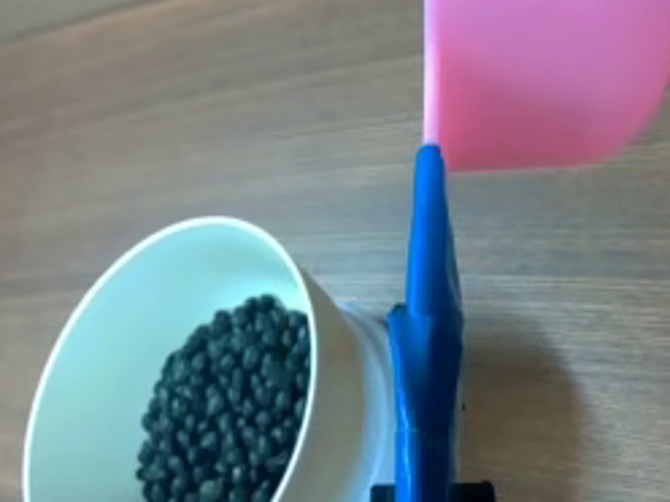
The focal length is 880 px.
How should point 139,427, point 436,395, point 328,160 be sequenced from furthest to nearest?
point 328,160
point 139,427
point 436,395

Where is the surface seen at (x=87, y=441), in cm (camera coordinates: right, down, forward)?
(-11.5, 9.1, 43.0)

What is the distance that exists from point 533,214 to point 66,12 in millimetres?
507

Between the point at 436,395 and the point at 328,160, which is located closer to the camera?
the point at 436,395

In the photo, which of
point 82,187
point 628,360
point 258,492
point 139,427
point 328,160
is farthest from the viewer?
point 82,187

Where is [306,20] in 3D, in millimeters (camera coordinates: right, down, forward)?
(-16, -150, 579)

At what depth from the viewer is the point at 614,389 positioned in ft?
1.172

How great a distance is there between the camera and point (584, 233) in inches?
15.49

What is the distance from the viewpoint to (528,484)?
0.365 m

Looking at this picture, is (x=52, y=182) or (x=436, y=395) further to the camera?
(x=52, y=182)

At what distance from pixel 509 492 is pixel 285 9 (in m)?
0.366

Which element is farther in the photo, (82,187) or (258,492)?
(82,187)

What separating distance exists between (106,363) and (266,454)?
105mm

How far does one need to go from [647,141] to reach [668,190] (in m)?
0.029

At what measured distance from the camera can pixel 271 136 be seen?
1.826ft

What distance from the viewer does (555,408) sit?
1.217 feet

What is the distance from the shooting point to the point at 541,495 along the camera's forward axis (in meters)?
0.360

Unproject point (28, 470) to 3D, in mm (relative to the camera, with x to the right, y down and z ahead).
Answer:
(-135, 99, 408)

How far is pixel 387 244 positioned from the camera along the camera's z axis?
46.4 cm

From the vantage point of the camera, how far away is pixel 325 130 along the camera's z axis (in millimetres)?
528

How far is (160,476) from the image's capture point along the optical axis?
0.413 m

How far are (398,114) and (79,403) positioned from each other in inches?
8.87

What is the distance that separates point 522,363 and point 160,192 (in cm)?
30.7
